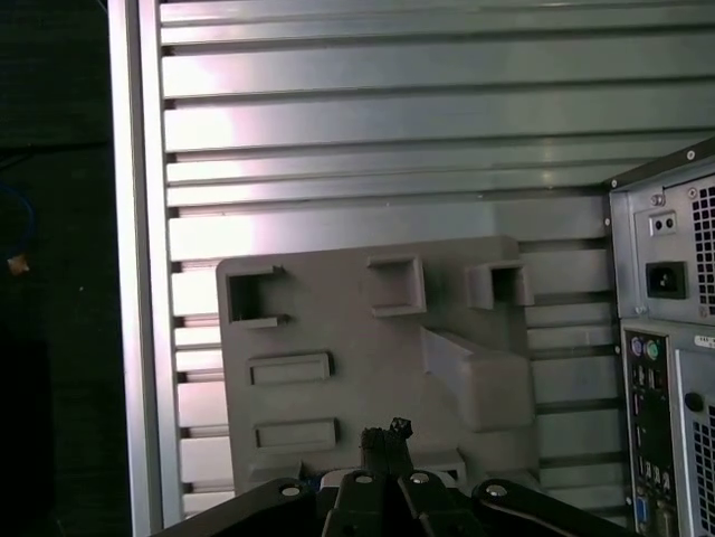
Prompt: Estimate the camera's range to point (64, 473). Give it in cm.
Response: Around 112 centimeters.

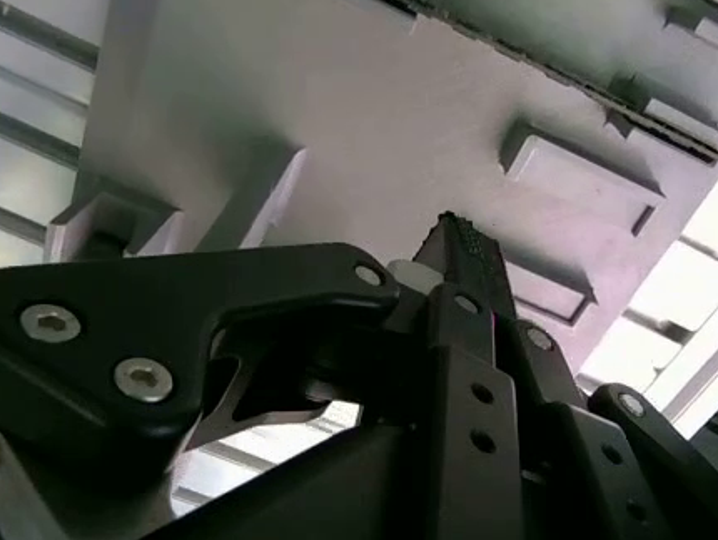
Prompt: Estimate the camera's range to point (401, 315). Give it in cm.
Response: Around 12 centimeters.

